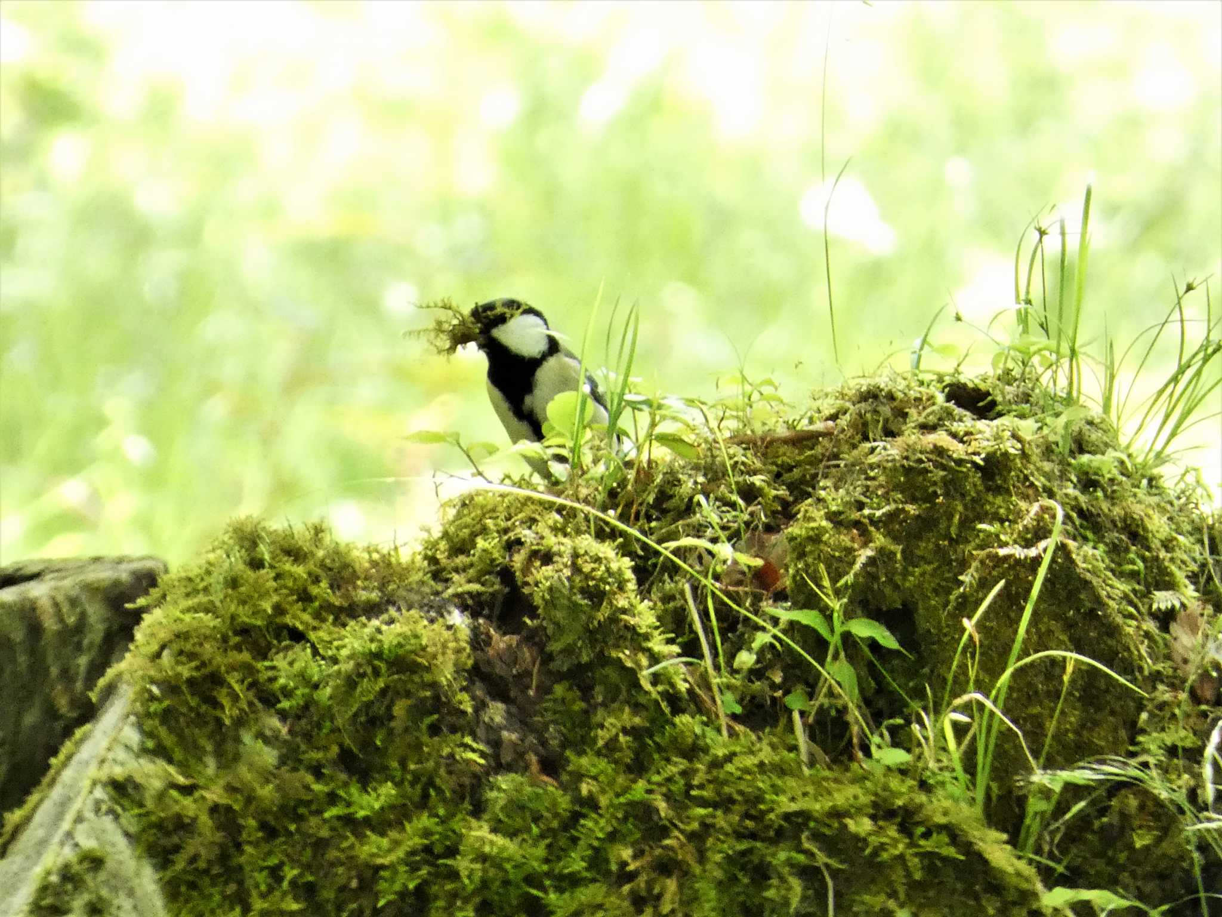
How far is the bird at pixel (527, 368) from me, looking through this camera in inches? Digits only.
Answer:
23.7
